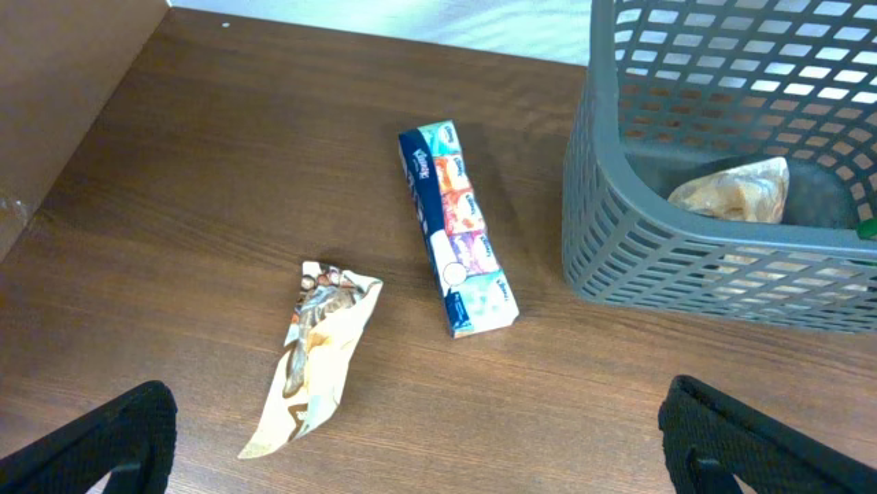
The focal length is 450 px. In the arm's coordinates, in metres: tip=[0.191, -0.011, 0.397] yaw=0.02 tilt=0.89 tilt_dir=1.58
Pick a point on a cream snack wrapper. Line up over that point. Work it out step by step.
Cream snack wrapper: at (339, 292)
Going straight down, the gripper lands at: (431, 444)
Offset right in the picture ≈ -0.102 m
Offset up in the picture ≈ 0.147 m
Picture right, in the arm's axes = (cos(yaw), sin(yaw)) = (cos(0.02), sin(0.02)) = (1.000, 0.020)
Picture up, in the arm's axes = (-sin(yaw), cos(yaw)) = (-0.020, 1.000)
Move = offset right × picture right + offset up × picture up = -0.102 × (1.000, 0.020) + 0.147 × (-0.020, 1.000) = (-0.105, 0.145) m
Target = tip + move = (0.191, -0.011) + (-0.105, 0.145) = (0.086, 0.134) m
Length of the move = √((-0.105)² + 0.145²) = 0.179 m
Lined up already (within 0.02 m)? 0.179 ≥ 0.02, so no
